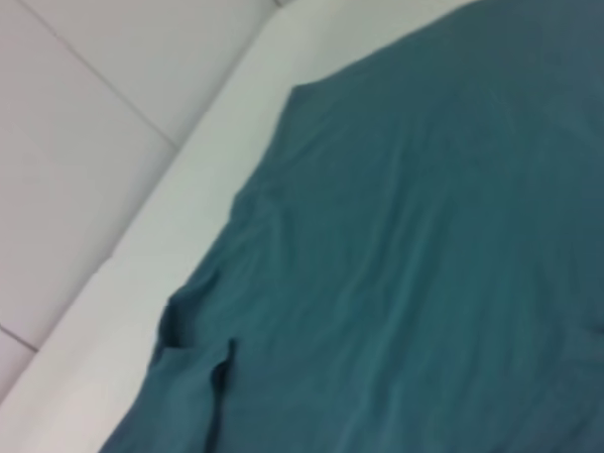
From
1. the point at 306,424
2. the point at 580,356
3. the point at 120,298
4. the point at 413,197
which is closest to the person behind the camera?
the point at 580,356

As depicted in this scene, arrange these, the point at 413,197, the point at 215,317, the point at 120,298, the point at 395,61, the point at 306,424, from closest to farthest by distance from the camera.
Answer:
the point at 306,424
the point at 413,197
the point at 215,317
the point at 395,61
the point at 120,298

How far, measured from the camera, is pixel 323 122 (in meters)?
0.684

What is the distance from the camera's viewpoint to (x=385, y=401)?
360mm

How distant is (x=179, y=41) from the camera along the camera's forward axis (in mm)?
1037

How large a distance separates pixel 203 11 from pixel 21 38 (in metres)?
0.318

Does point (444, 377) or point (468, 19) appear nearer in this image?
point (444, 377)

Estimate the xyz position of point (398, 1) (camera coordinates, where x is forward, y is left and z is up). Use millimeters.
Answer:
(777, -123, 285)

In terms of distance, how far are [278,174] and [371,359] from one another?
32.2cm

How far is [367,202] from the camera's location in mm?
516

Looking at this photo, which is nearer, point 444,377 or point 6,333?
point 444,377

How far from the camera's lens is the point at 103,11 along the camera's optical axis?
0.950 metres

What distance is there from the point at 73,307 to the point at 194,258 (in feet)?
0.882

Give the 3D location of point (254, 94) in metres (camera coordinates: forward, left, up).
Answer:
(0.933, 0.072, 0.201)

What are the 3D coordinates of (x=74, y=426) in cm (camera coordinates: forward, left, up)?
(62.2, 22.8, -20.0)

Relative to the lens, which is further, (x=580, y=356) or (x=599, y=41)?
(x=599, y=41)

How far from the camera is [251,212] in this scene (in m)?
0.653

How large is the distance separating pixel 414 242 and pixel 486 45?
0.745 ft

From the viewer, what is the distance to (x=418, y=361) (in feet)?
1.187

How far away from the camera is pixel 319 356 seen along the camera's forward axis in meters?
0.427

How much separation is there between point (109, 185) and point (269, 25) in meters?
0.428

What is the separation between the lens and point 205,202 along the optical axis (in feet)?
2.561

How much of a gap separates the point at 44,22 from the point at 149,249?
37.3 centimetres
